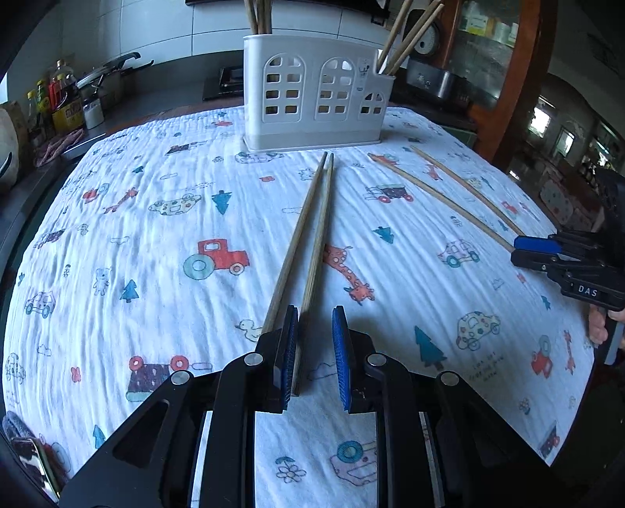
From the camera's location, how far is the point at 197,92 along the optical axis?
21.97 inches

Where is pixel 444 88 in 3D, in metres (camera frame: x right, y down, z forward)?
(0.542, -0.689, 0.732)

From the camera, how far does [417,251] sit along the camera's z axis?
0.595 ft

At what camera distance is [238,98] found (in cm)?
45.8

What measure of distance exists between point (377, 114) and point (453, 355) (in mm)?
301

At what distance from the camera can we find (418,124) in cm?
45.5

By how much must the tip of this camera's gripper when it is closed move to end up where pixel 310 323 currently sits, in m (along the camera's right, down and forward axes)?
(-0.003, 0.006, 0.004)

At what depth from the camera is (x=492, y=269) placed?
179mm

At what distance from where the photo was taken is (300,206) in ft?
0.654

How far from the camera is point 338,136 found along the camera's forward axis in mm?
285

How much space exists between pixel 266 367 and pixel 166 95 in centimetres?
86.6

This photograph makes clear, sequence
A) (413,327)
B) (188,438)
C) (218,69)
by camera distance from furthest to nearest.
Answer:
1. (218,69)
2. (413,327)
3. (188,438)

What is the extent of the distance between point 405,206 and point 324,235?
96mm

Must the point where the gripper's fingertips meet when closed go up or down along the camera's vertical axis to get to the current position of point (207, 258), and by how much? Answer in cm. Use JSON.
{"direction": "up", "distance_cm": 3.1}

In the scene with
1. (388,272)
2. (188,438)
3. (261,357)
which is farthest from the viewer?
(388,272)

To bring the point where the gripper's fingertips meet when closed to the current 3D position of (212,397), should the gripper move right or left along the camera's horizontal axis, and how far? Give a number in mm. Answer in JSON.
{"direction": "left", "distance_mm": 33}

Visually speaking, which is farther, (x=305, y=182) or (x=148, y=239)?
(x=305, y=182)

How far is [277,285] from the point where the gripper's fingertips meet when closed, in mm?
30

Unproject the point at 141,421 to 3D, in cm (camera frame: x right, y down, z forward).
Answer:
(-5.0, 4.8, 4.2)

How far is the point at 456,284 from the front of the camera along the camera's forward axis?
163 millimetres

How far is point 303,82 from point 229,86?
0.554 metres

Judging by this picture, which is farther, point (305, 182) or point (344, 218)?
point (305, 182)

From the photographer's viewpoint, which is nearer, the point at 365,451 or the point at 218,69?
the point at 365,451

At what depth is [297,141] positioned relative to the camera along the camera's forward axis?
271 millimetres

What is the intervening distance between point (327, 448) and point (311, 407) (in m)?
0.024

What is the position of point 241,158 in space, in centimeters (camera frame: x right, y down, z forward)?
(-8.4, -10.6, 24.9)

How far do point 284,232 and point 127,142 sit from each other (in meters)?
0.361
